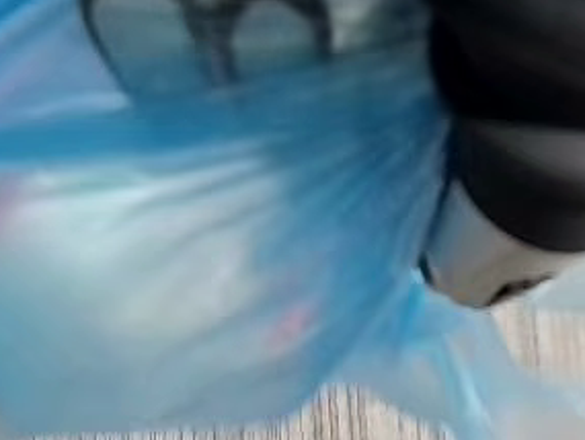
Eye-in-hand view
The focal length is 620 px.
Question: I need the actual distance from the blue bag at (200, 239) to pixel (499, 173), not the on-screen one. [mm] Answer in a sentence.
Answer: The direct distance between the blue bag at (200, 239) and pixel (499, 173) works out to 66 millimeters.

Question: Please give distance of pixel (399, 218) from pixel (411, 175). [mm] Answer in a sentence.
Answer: Between pixel (399, 218) and pixel (411, 175), the distance is 9 millimeters.

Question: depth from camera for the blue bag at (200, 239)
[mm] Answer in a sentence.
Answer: The blue bag at (200, 239) appears at a camera distance of 119 millimeters.

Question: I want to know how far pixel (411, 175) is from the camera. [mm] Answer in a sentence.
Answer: From the viewpoint of this photo, pixel (411, 175) is 101 millimeters away.

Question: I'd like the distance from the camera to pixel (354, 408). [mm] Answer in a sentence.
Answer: The picture puts pixel (354, 408) at a depth of 687 millimeters.

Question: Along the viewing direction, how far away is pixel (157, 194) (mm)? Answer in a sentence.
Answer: The distance from the camera to pixel (157, 194) is 117 millimeters.

